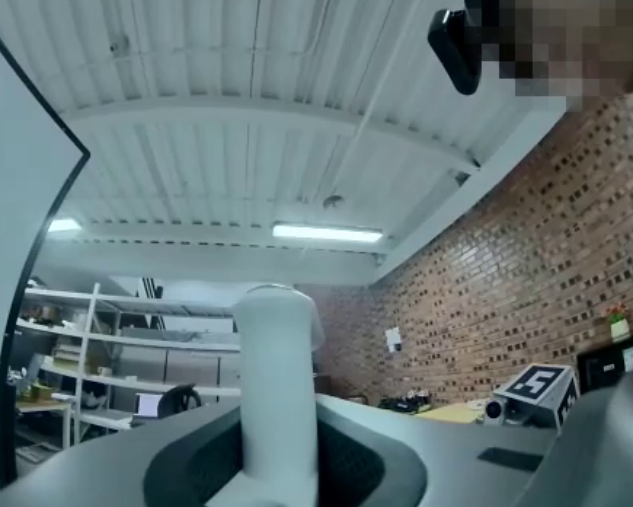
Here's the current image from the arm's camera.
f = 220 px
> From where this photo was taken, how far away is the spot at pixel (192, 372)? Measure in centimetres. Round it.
approx. 282 cm
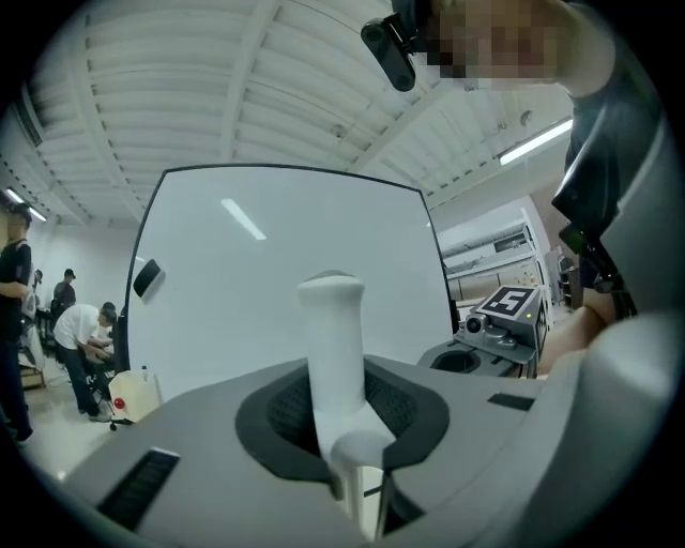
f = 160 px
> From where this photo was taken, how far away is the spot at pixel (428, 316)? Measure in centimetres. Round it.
approx. 56 cm
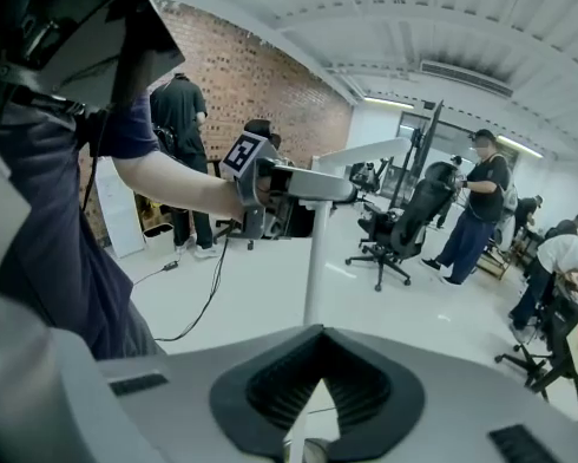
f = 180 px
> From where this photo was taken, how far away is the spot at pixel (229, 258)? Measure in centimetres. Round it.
approx. 167 cm
